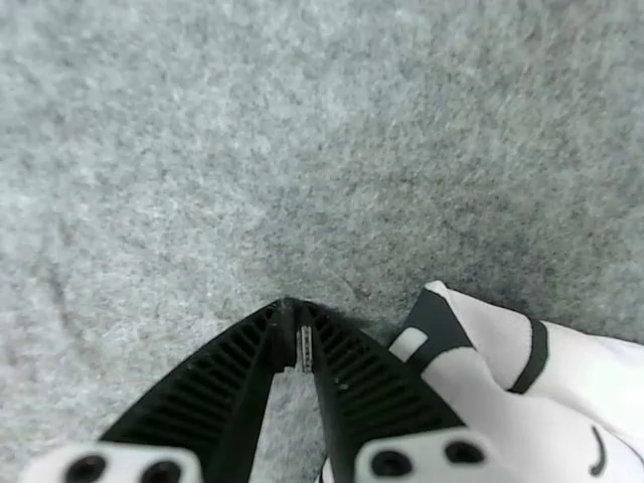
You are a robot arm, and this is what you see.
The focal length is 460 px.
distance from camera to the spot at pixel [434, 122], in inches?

About 3.9 inches.

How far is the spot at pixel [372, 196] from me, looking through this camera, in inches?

About 4.2 inches.

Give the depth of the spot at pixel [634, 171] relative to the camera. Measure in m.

About 0.106 metres.

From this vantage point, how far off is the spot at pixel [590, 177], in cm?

About 10.7 centimetres.

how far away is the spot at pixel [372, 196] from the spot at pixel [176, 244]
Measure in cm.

About 4.7 centimetres.

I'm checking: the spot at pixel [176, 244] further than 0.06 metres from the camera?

Yep.

